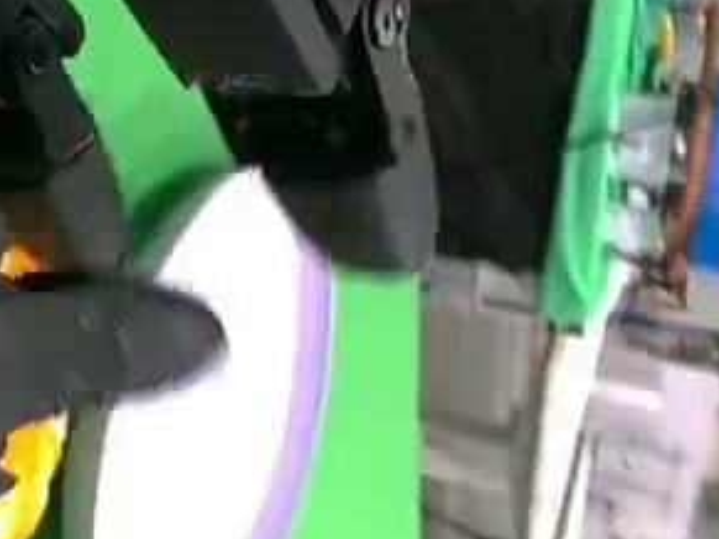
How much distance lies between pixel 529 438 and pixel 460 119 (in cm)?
53.0

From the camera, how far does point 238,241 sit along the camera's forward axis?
1.263ft

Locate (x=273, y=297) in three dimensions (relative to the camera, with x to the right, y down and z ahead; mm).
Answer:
(-38, 12, 429)

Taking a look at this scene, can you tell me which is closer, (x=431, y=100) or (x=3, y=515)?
(x=3, y=515)

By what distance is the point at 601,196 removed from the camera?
3.650 ft

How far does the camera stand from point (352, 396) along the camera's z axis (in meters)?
0.597

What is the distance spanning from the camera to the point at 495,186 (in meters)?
1.146

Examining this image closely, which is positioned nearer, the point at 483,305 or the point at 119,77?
the point at 119,77

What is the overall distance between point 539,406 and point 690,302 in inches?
10.89

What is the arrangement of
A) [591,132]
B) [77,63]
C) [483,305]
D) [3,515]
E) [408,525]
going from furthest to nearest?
1. [483,305]
2. [591,132]
3. [408,525]
4. [77,63]
5. [3,515]

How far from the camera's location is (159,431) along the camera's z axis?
1.171 feet

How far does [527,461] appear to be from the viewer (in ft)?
4.744

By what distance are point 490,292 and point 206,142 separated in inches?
35.94

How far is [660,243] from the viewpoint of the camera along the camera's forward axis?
1.234 metres

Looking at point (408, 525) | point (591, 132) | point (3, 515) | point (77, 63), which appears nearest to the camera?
point (3, 515)

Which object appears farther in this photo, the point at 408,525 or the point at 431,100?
the point at 431,100

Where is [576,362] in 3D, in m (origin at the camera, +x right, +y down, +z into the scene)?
(0.321, 0.135, 1.521)

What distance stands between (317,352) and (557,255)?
0.743 m

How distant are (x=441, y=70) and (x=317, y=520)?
63.5 cm

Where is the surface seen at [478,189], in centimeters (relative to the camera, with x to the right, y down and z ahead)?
(13.7, -9.6, 115.7)

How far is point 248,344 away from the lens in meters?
0.420

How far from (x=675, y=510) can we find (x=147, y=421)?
20.808 ft

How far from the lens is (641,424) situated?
21.037ft
